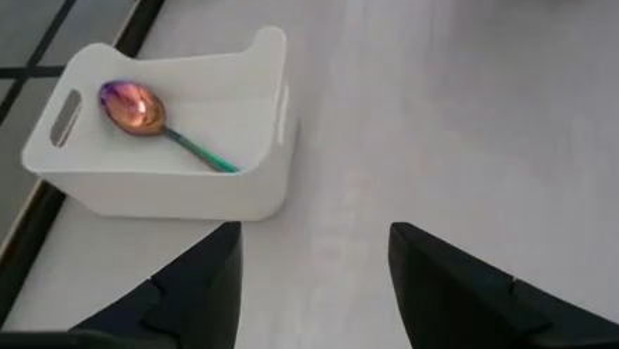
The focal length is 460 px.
Input: What depth would a depth sensor at the camera report for the spot at (515, 203)? Round it.
Output: I'd say 33 centimetres.
Input: Tell me how far it is between the spot at (0, 182) and the spot at (352, 2). Round it.
Output: Around 153 centimetres.
Input: How long would a straight line from the spot at (517, 238) to the spot at (245, 346) be? Round it.
Output: Around 20 centimetres.
Input: I need to know which of the spot at (352, 2) and the spot at (557, 307) is farther from the camera.
Output: The spot at (352, 2) lies farther out.
Input: The spot at (0, 182) — depth? Round it.
Output: Estimated at 150 centimetres.
